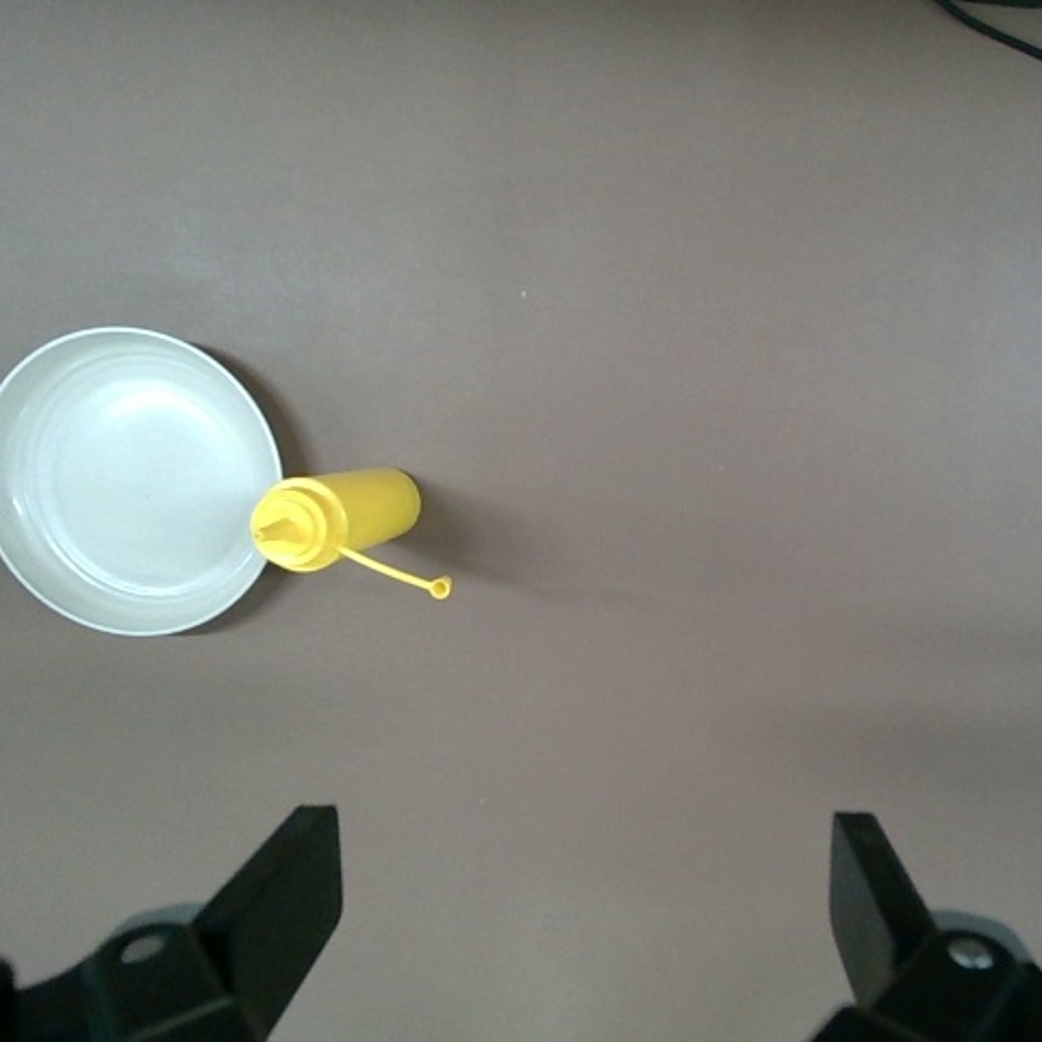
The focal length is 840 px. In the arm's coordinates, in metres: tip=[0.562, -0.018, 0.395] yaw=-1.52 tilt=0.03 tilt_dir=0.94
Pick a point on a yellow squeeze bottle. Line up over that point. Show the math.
Yellow squeeze bottle: pixel (311, 522)
Going straight down, the gripper lands at: (640, 556)
Gap right in the image: about -0.157 m
Gap up in the image: about 0.039 m
Image right, in the arm's axes = (cos(yaw), sin(yaw)) = (cos(-1.52), sin(-1.52)) = (0.051, -0.999)
Image up, in the arm's axes = (-sin(yaw), cos(yaw)) = (0.999, 0.051)
Move = gap right * image right + gap up * image up = -0.157 * (0.051, -0.999) + 0.039 * (0.999, 0.051) = (0.031, 0.159) m
Target = tip + move = (0.562, -0.018) + (0.031, 0.159) = (0.593, 0.141) m
Length of the move = sqrt(0.031^2 + 0.159^2) = 0.162 m
Lined up already (within 0.02 m)? 0.162 >= 0.02, so no
